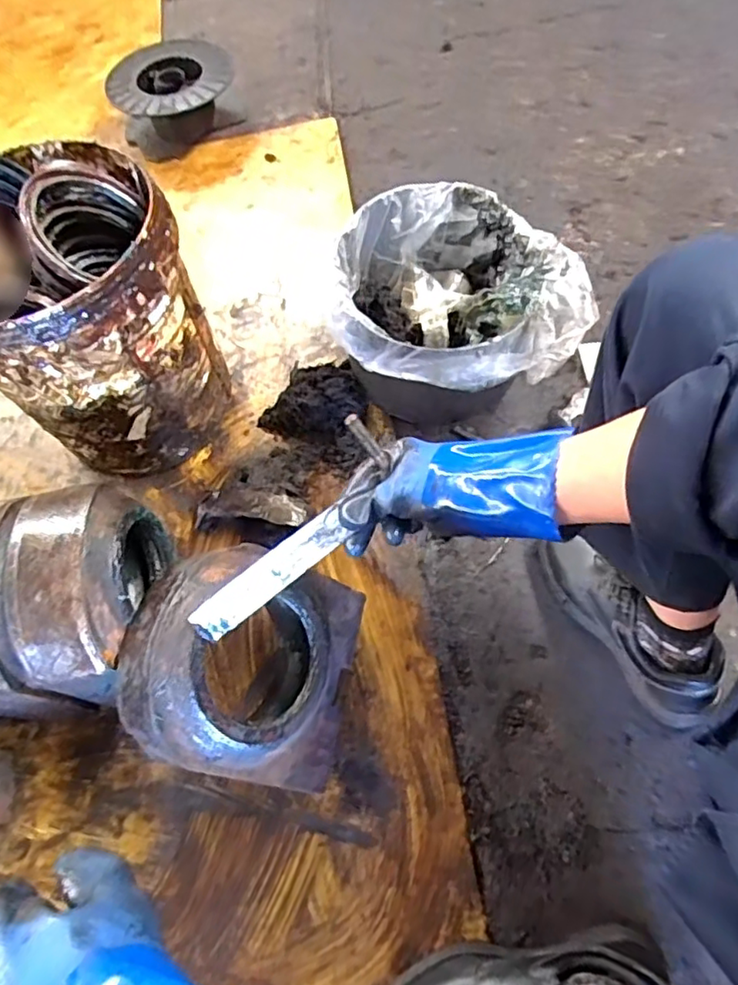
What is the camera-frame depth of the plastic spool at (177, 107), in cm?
121.8
